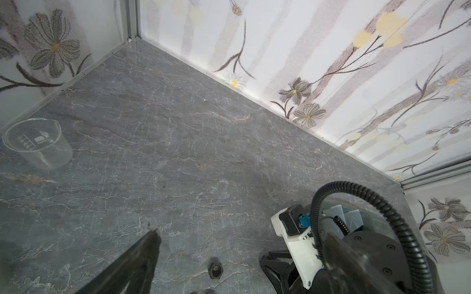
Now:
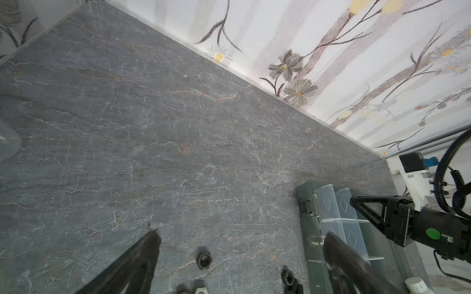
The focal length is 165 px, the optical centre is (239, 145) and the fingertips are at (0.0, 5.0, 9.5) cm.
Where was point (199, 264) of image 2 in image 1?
[211, 273]
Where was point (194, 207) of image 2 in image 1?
[208, 219]
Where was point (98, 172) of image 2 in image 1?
[129, 181]
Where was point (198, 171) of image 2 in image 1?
[212, 185]
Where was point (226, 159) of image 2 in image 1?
[238, 176]
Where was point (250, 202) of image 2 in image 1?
[260, 218]
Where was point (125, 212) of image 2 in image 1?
[148, 219]
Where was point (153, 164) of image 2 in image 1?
[174, 176]
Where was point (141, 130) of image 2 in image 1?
[165, 147]
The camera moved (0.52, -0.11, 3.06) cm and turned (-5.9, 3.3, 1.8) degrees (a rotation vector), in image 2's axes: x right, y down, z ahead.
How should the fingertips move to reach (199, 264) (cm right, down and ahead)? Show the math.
In image 1: (211, 273)
Lens distortion: small
Corrected for the turn = (211, 273) rotated by (5.9, -3.3, -1.8) degrees = (207, 250)
Shift in y = 250 - 264 = -14 px
Pixels from centre = 250 - 145 = 105 px
Depth = (focal length * move down - pixels from centre * move ahead) / shift = (165 * (-0.11) - 105 * 3.06) / (-14) = (-18.15 - 321.3) / (-14) = -339.45 / (-14) = 24.2 cm
Right of the camera ~ -5.9 cm
Down from the camera ~ 16.4 cm
From the fingertips = (right, down, depth) - fingertips = (-5.9, 16.4, 24.2) - (0.0, 5.0, 9.5) = (-5.9, 11.4, 14.7) cm
If I closed now, would that point be between the fingertips? no
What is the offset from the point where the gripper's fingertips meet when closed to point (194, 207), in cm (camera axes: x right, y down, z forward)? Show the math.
In image 1: (208, 219)
Lens distortion: small
Corrected for the turn = (208, 219) rotated by (5.9, -3.3, -1.8) degrees = (202, 201)
Shift in x = 202 - 194 = 8 px, too small to triangulate
Depth ~ 27.8 cm
Right of the camera ~ -7.5 cm
Down from the camera ~ 9.9 cm
From the fingertips = (right, down, depth) - fingertips = (-7.5, 9.9, 27.8) - (0.0, 5.0, 9.5) = (-7.5, 4.9, 18.3) cm
If I closed now, would that point be between the fingertips? no
